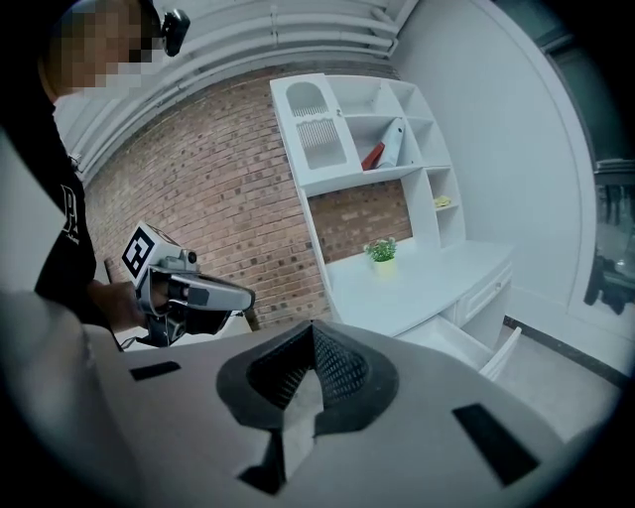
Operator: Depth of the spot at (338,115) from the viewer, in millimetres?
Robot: 576 millimetres
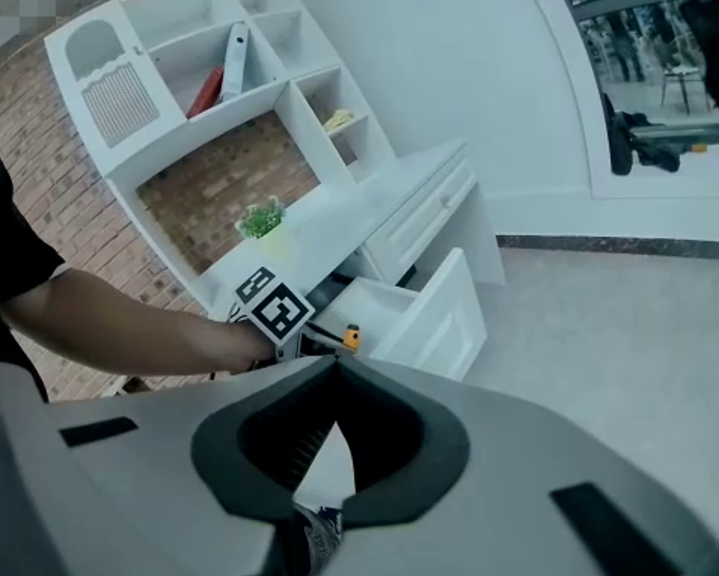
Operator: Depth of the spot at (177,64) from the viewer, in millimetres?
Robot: 422 millimetres
